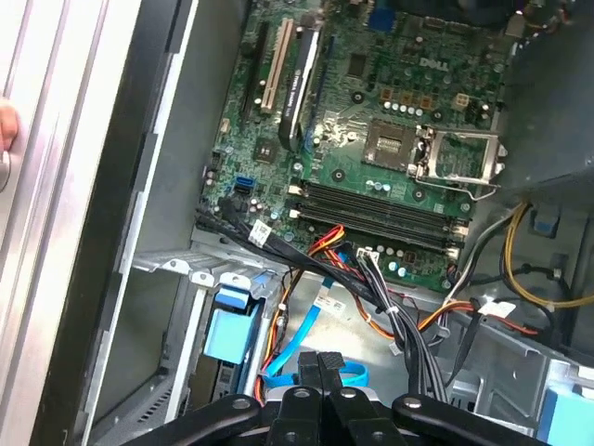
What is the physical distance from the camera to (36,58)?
378mm

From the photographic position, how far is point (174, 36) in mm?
193

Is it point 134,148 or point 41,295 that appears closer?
point 134,148

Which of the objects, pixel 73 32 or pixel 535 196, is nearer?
pixel 535 196

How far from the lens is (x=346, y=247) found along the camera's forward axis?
0.987ft

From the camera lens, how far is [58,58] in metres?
0.377

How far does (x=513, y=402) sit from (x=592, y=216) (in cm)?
21.2

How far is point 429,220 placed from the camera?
326mm

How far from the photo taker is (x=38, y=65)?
14.88 inches

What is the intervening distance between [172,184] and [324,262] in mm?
128

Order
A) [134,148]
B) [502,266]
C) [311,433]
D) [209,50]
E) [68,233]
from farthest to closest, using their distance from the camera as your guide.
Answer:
[68,233] → [502,266] → [209,50] → [134,148] → [311,433]

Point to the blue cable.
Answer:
(291, 344)

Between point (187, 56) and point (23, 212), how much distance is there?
263 mm

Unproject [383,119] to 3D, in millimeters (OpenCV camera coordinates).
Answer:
(82, -99, 338)

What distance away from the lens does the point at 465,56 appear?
33.5 centimetres

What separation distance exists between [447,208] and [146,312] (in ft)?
0.896

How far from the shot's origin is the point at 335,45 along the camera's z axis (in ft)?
1.128

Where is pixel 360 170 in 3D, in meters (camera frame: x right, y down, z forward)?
(0.060, -0.052, 0.339)
